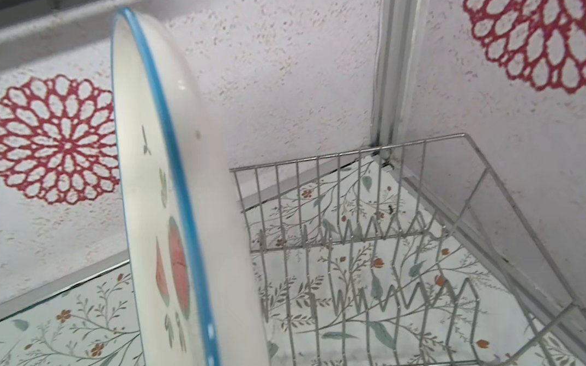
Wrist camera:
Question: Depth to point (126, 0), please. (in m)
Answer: Approximately 0.367m

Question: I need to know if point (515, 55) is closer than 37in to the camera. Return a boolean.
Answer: True

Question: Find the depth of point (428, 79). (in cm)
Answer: Approximately 54.3cm

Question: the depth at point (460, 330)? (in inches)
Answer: Approximately 16.2in

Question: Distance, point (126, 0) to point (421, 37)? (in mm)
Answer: Approximately 381mm

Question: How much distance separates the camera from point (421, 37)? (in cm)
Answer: Approximately 52.5cm

